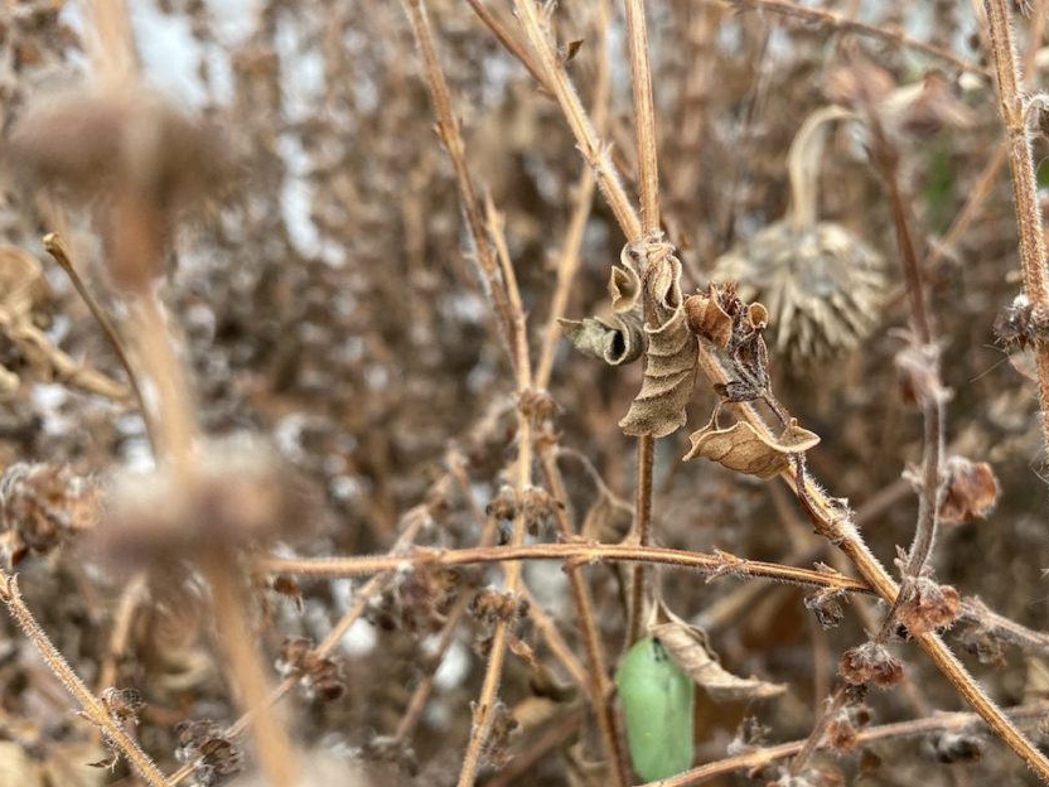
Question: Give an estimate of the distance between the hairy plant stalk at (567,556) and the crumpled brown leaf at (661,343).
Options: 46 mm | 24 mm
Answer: 46 mm

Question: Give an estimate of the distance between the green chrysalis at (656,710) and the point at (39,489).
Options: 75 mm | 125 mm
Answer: 125 mm

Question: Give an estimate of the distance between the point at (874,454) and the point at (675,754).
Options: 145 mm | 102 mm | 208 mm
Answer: 208 mm

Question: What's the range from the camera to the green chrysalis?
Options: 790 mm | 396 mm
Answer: 396 mm

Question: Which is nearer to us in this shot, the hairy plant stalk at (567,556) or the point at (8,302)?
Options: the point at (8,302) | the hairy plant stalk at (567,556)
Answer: the hairy plant stalk at (567,556)

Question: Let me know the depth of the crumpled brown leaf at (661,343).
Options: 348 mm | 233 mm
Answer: 348 mm

